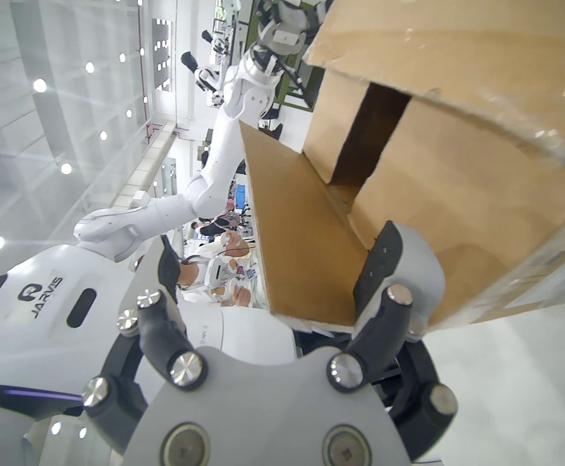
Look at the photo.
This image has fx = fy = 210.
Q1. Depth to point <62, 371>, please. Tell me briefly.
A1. Point <62, 371> sits 28.4 centimetres from the camera.

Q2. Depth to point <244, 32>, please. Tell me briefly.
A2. Point <244, 32> sits 144.9 centimetres from the camera.

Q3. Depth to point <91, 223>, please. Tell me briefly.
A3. Point <91, 223> sits 50.1 centimetres from the camera.

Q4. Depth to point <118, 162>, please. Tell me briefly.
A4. Point <118, 162> sits 586.5 centimetres from the camera.

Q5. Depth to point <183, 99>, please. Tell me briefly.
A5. Point <183, 99> sits 595.0 centimetres from the camera.

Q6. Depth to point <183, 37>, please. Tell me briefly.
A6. Point <183, 37> sits 513.3 centimetres from the camera.

